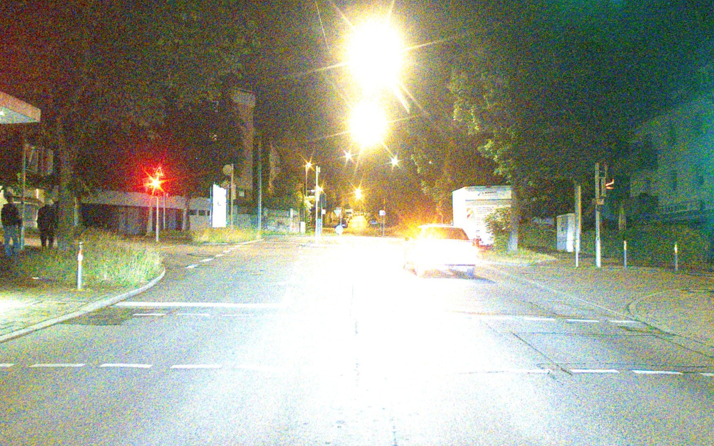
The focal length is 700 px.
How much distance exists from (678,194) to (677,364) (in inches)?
1438

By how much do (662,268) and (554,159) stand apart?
6.48 m

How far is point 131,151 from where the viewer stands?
44.8 meters

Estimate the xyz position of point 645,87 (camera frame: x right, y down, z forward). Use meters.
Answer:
(11.49, -5.16, 27.56)

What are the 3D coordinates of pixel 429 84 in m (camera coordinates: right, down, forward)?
(4.42, -7.99, 42.42)

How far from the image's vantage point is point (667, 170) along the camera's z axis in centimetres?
4224

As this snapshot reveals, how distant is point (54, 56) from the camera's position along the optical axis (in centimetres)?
1613

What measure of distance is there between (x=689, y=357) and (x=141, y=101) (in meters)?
16.8

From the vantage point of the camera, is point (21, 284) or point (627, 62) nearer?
point (21, 284)

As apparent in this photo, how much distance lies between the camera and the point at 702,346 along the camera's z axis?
895 cm

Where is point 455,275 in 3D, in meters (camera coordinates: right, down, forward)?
(2.86, 1.47, 20.34)

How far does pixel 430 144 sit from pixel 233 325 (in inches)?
1346

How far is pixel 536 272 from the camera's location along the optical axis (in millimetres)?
21561

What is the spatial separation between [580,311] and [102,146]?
3521cm

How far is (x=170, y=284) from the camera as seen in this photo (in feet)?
53.8

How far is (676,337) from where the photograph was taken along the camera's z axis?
9601 mm

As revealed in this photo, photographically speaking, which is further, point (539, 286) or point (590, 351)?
point (539, 286)

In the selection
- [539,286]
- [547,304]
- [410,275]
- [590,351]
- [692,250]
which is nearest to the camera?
[590,351]

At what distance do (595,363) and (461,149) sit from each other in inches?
1401

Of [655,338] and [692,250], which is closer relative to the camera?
[655,338]

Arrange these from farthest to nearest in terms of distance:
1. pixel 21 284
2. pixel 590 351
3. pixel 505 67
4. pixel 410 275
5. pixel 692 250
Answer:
pixel 692 250 → pixel 505 67 → pixel 410 275 → pixel 21 284 → pixel 590 351

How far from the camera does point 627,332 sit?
996 centimetres

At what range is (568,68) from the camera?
93.0 ft
